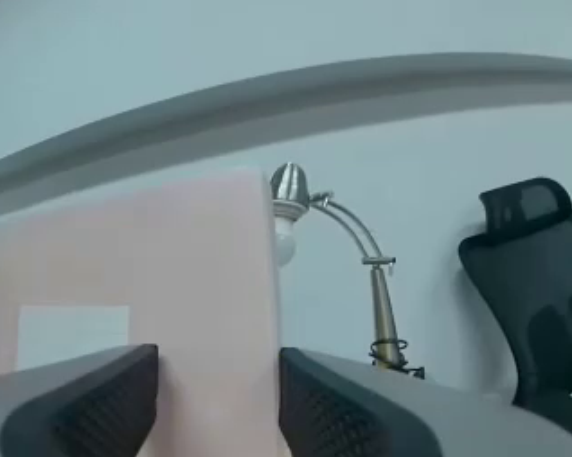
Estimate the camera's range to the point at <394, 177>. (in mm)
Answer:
903 mm
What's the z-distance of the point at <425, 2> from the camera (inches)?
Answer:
31.4 in
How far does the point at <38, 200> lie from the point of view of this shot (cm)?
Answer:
75.2 cm
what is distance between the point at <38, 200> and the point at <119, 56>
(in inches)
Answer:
24.4 in
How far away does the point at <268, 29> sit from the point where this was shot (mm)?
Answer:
725 mm
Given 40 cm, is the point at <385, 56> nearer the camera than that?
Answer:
Nope
